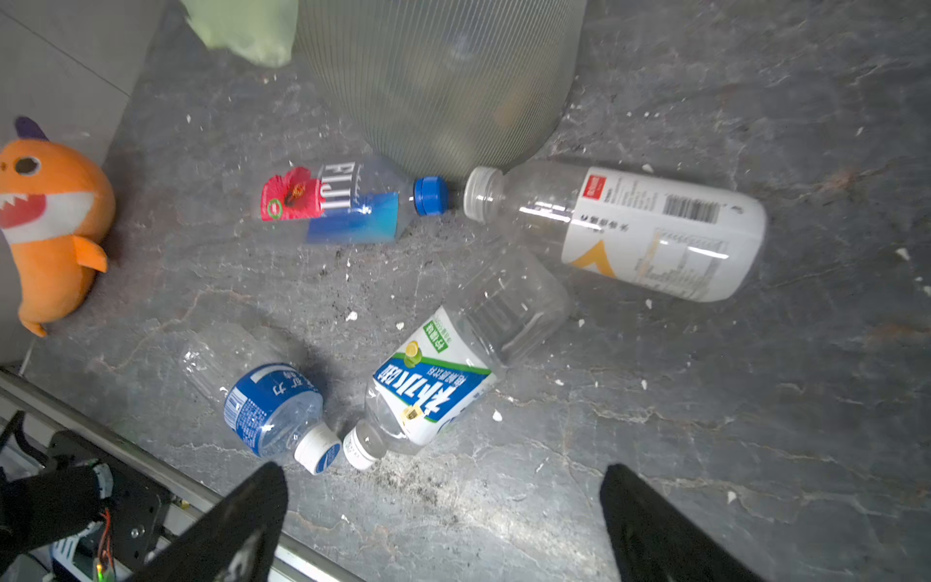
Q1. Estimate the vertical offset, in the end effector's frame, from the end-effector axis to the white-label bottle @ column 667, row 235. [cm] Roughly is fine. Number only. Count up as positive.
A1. 3

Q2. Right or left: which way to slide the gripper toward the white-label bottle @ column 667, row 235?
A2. right

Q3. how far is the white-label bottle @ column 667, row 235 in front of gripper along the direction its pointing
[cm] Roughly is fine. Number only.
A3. 13

